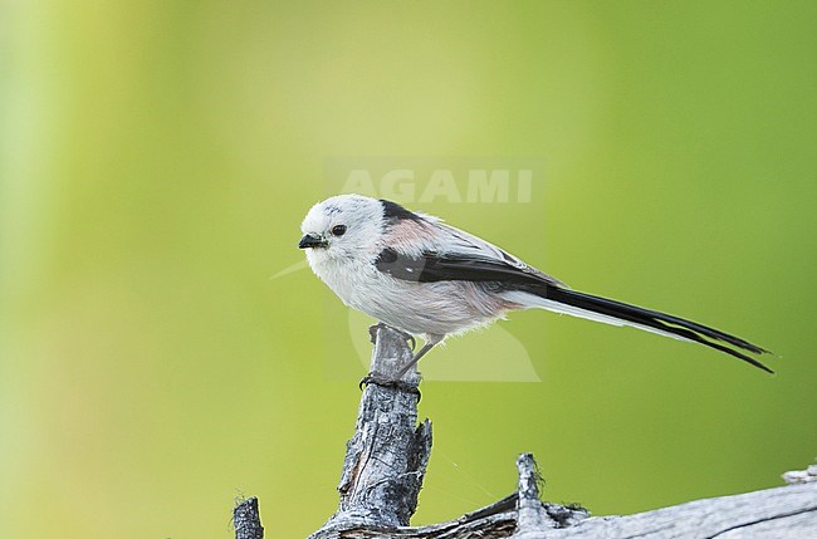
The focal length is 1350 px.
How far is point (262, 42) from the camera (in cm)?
43.1
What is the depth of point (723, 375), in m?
0.417
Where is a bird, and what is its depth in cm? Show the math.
Pixel: (456, 280)
Endpoints: (298, 243), (769, 352)
Size in the image = √((769 − 298)² + (352 − 243)²) = 483 px
Physical size ≈ 14.0 cm
Depth = focal length × physical size ÷ size in the image = 1350 × 14.0 ÷ 483 = 39.1 cm
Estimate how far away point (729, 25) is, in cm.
42.1
